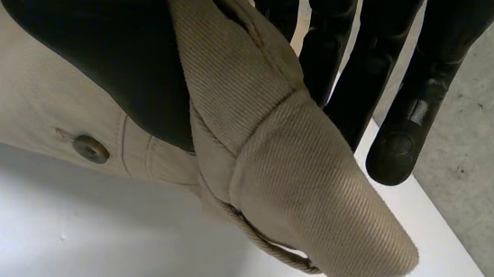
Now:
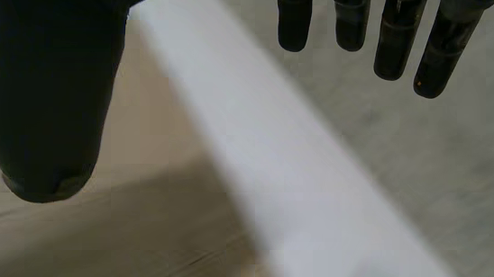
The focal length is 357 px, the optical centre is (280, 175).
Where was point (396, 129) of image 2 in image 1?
[485, 186]
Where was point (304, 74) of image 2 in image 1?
hidden
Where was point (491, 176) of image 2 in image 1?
out of view
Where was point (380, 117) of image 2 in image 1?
[470, 172]
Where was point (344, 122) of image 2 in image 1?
[432, 173]
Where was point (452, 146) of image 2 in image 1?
out of view
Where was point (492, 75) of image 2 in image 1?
out of view
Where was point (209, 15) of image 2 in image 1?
hidden
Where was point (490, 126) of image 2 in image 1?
out of view
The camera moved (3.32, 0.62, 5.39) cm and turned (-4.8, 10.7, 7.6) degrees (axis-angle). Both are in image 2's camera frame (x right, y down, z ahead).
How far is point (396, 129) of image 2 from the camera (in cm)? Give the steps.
Match in image 1: (485, 186)
Lens distortion: small
Corrected for the turn = (485, 186) rotated by (4.8, -10.7, -7.6) degrees = (403, 135)
Parallax in x = 403 - 396 = 7 px, too small to triangulate
Depth by eye ≈ 61.9 cm
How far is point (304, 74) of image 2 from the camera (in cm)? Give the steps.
Match in image 1: hidden, so can't triangulate
Depth by eye ≈ 67.0 cm
